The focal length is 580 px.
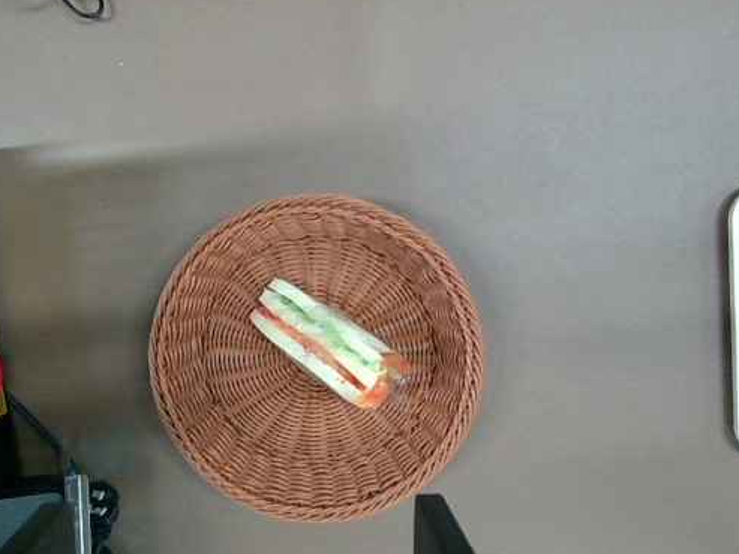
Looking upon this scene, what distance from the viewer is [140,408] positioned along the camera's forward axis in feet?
1.832

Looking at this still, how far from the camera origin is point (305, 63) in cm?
53.9

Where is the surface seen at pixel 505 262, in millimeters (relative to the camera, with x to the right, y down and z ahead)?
(128, -13, 562)

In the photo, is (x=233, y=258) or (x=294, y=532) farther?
(x=294, y=532)

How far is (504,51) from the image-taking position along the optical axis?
0.547 meters

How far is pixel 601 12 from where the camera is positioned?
54.8 centimetres

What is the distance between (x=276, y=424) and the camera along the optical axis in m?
0.555

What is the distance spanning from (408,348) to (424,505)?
0.413 meters

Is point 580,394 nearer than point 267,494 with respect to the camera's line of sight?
No

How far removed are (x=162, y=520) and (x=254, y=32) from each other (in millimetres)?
486

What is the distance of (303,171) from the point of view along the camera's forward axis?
1.794ft

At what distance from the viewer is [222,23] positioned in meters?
0.533

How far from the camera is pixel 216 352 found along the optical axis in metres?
0.543

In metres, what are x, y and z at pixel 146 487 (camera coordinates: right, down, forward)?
(-0.226, 0.213, 0.565)

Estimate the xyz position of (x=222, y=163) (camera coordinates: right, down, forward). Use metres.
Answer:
(-0.138, -0.106, 0.543)

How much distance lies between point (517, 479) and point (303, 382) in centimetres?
23.6

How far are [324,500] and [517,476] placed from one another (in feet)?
0.643

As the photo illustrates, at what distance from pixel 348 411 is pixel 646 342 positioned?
11.62 inches

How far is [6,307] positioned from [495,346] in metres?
0.479

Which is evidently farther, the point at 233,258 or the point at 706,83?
the point at 706,83

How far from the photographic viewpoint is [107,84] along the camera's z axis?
53.3 cm
